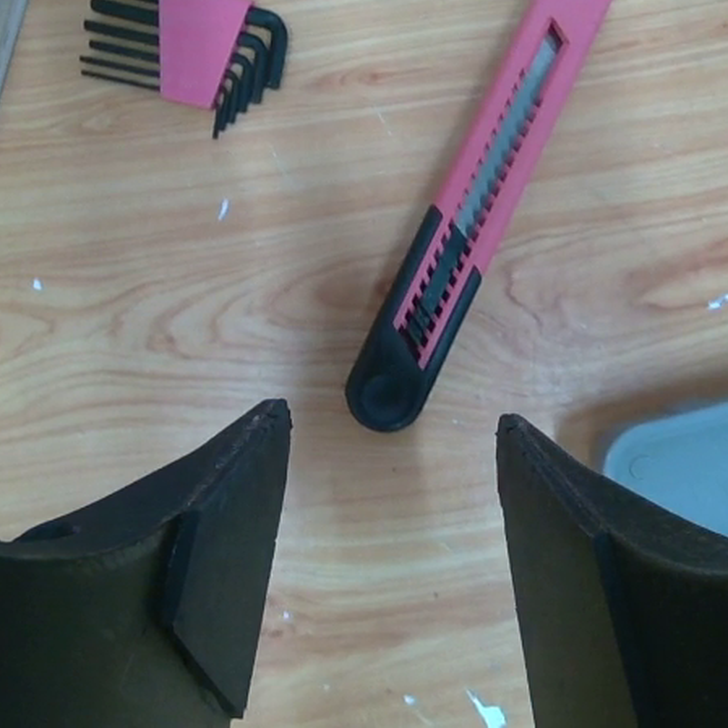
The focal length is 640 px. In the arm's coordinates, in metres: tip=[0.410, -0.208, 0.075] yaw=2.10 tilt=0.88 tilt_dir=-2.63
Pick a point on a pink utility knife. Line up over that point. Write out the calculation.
Pink utility knife: at (407, 346)
Where the gripper would land: (389, 407)
Error right in the picture ≈ 0.006 m
Error up in the picture ≈ 0.018 m
Picture right, in the arm's axes = (cos(yaw), sin(yaw)) = (cos(2.10), sin(2.10)) = (-0.505, 0.863)
Picture up, in the arm's axes = (-sin(yaw), cos(yaw)) = (-0.863, -0.505)
Move = error right × picture right + error up × picture up = 0.006 × (-0.505, 0.863) + 0.018 × (-0.863, -0.505) = (-0.019, -0.004) m
Goal = tip + move = (0.410, -0.208) + (-0.019, -0.004) = (0.391, -0.212) m
Distance to move = √((-0.019)² + (-0.004)²) = 0.019 m
Lined up already (within 0.02 m)? 0.019 < 0.02, so yes
